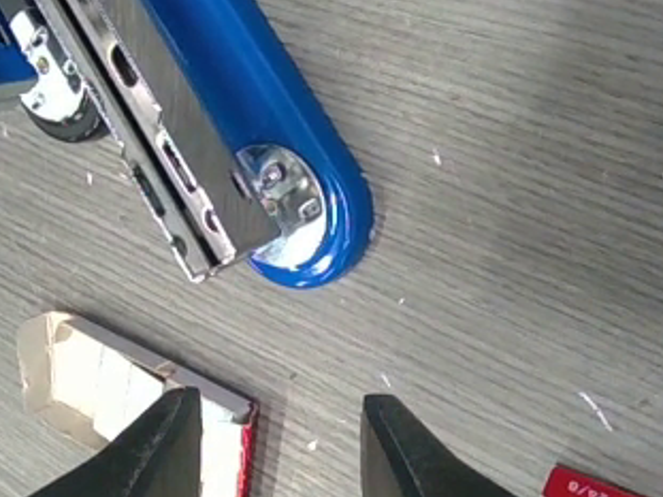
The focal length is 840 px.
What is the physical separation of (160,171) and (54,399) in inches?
4.86

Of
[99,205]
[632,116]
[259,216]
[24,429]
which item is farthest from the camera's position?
[24,429]

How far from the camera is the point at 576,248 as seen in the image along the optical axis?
16.5cm

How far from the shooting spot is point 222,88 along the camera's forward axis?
18.4 cm

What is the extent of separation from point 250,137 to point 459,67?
4.8 centimetres

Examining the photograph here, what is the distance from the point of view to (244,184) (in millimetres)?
175

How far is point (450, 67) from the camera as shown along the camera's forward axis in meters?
0.168

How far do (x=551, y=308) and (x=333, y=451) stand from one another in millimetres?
74

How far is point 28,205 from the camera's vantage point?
24.9 cm

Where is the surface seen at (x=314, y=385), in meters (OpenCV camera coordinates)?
(-0.004, 0.035, 0.211)

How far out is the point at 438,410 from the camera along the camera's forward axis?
0.194 meters

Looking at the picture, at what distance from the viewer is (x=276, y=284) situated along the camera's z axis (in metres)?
0.208

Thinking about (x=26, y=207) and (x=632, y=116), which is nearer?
(x=632, y=116)

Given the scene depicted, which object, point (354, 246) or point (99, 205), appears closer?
point (354, 246)

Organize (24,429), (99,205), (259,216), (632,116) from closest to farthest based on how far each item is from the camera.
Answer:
(632,116), (259,216), (99,205), (24,429)

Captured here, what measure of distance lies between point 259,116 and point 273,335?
5.9 centimetres

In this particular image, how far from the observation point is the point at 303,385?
21.3 centimetres

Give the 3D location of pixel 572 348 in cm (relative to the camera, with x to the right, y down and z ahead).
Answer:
(4.9, 2.1, 17.2)

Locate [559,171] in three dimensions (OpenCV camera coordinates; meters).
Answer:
(0.043, -0.014, 0.163)

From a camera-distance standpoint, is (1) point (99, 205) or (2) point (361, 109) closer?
(2) point (361, 109)

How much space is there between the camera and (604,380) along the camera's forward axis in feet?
0.559

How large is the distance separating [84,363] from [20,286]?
3.6 cm
